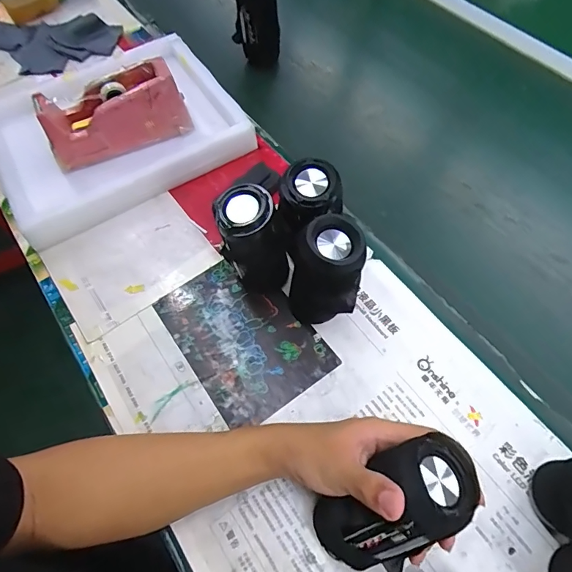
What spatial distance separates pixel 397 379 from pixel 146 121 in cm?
49.1

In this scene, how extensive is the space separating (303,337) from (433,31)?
106.6 cm

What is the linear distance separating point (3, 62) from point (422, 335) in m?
0.915

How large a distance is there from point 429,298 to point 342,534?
0.949 feet

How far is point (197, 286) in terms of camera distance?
53.1 cm

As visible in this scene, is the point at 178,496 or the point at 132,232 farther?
the point at 132,232

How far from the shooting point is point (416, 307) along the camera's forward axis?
1.701 feet

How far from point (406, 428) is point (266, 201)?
24.2 centimetres

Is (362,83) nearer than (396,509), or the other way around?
(396,509)

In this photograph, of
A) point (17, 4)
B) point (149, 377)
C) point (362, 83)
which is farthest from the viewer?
point (362, 83)

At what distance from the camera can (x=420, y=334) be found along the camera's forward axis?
1.638 feet

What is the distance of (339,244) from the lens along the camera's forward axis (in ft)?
1.290

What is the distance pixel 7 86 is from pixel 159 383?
2.195 ft

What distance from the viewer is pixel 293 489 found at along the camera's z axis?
1.401 feet

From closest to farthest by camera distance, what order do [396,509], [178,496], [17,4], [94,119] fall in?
[396,509]
[178,496]
[94,119]
[17,4]

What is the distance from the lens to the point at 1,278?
1.305 m

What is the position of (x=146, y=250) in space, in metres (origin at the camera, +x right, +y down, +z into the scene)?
(-0.193, -0.049, 0.562)

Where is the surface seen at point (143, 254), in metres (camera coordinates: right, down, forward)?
(-0.194, -0.043, 0.558)

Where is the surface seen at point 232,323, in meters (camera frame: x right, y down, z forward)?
(-0.066, 0.046, 0.509)

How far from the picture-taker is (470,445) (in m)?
0.441

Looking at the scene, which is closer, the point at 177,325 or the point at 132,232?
the point at 177,325

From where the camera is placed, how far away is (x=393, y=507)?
0.283 metres

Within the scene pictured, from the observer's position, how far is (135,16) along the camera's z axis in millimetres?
803
